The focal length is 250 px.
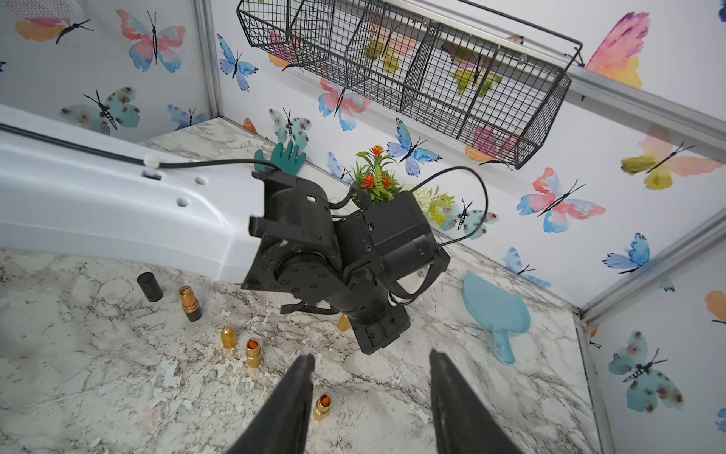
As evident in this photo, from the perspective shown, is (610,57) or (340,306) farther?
(610,57)

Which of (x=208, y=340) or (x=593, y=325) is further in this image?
(x=593, y=325)

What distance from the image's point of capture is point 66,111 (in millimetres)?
537

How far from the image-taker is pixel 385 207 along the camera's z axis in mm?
223

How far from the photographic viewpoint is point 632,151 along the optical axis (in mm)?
459

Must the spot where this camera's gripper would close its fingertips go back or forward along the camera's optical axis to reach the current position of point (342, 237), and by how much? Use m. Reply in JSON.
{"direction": "forward", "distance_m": 0.101}

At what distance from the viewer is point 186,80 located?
71.7cm

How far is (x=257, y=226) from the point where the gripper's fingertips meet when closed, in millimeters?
92

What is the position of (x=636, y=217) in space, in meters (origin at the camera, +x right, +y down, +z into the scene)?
(0.540, -0.015, 0.504)

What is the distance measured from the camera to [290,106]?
2.355 ft

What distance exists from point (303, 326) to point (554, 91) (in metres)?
0.55

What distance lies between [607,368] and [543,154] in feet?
1.45

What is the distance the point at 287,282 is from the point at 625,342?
716 mm

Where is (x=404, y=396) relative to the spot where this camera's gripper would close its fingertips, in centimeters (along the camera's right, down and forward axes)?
(6.1, 19.4, 29.3)

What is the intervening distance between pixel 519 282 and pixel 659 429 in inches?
11.72

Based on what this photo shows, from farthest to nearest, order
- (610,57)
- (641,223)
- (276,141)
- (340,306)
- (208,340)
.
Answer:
(276,141) → (641,223) → (610,57) → (208,340) → (340,306)

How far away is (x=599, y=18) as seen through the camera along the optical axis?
0.40 meters

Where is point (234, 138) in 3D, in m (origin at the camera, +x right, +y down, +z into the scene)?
(-0.377, -0.234, 0.736)

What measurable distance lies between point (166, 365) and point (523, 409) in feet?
1.79

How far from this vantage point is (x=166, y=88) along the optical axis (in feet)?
2.24

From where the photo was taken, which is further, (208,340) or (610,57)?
(610,57)

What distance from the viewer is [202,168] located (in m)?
0.15

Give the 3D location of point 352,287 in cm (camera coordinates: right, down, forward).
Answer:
(-1.0, 4.5, 19.8)

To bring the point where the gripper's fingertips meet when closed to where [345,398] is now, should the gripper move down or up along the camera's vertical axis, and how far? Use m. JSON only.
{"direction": "down", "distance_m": 0.182}

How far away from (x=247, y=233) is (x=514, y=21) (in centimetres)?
54.5

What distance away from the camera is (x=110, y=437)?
282 mm

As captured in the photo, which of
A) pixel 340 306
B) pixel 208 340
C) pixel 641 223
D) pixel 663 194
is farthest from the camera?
pixel 641 223
